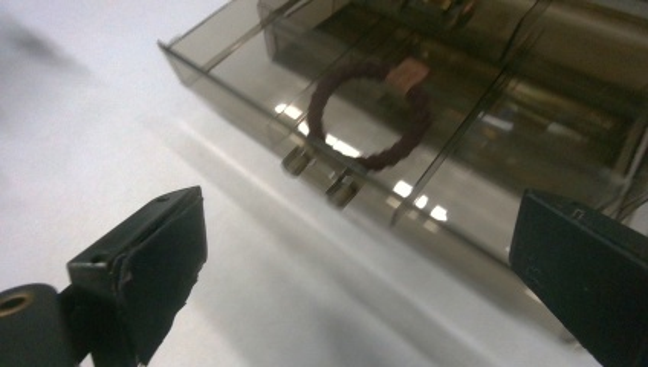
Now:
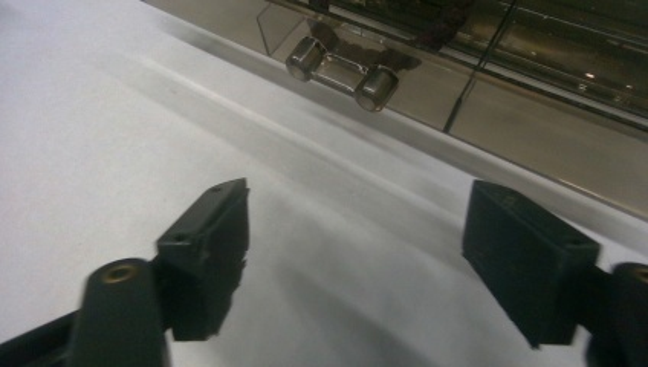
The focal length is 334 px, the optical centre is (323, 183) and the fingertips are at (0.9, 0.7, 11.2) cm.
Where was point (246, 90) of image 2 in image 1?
[257, 162]
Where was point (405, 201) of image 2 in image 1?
[369, 271]
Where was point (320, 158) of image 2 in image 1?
[304, 224]
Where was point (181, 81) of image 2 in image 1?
[207, 146]
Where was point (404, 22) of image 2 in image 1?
[389, 118]
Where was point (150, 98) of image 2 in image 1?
[181, 157]
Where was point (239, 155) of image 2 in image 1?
[243, 214]
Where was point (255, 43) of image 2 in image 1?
[264, 137]
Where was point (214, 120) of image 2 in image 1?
[229, 182]
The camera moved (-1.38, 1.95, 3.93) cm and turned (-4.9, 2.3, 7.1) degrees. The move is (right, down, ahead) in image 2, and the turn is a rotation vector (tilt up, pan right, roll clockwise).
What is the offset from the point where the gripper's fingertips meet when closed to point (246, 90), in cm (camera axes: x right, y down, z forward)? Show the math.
In image 1: (257, 162)
Lens distortion: small
With the camera's turn undone = (257, 162) rotated by (4.9, -2.3, -7.1) degrees = (238, 142)
Disparity in y = 142 - 90 = 52 px
Pixels from centre = 142 - 183 = -41 px
Depth = (focal length * move down - pixels from centre * move ahead) / disparity = (334 * 1.95 - (-41) * 3.93) / 52 = (651.3 - (-161.13)) / 52 = 812.43 / 52 = 15.6 cm
Right of the camera = (x - centre x) * depth / focal length = (246 - 323) * 15.6 / 334 = -3.6 cm
Down from the camera = (y - centre y) * depth / focal length = (90 - 183) * 15.6 / 334 = -4.3 cm
From the fingertips = (right, down, depth) - fingertips = (-3.6, -4.3, 15.6) - (0.9, 0.7, 11.2) = (-4.5, -5.0, 4.4) cm
Between the fingers? no
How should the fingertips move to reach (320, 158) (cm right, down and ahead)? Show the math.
In image 1: (304, 224)
Lens distortion: small
With the camera's turn undone = (304, 224) rotated by (4.9, -2.3, -7.1) degrees = (294, 198)
Disparity in y = 198 - 158 = 40 px
Pixels from centre = 198 - 183 = 15 px
Depth = (focal length * move down - pixels from centre * move ahead) / disparity = (334 * 1.95 - 15 * 3.93) / 40 = (651.3 - 58.95) / 40 = 592.35 / 40 = 14.8 cm
Right of the camera = (x - centre x) * depth / focal length = (320 - 323) * 14.8 / 334 = -0.1 cm
Down from the camera = (y - centre y) * depth / focal length = (158 - 183) * 14.8 / 334 = -1.1 cm
From the fingertips = (right, down, depth) - fingertips = (-0.1, -1.1, 14.8) - (0.9, 0.7, 11.2) = (-1.0, -1.8, 3.6) cm
Between the fingers? no
